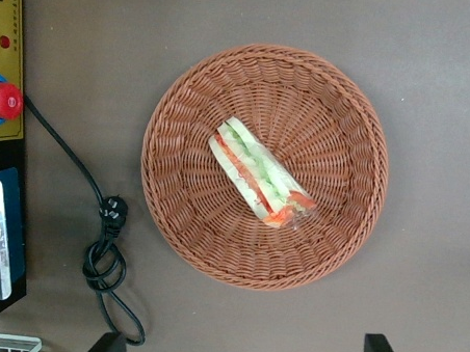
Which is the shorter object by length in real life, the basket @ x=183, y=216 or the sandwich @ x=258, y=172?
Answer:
sandwich
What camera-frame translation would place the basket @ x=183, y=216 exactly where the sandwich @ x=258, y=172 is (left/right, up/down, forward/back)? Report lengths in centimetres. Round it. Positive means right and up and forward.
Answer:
+10, +5, -9
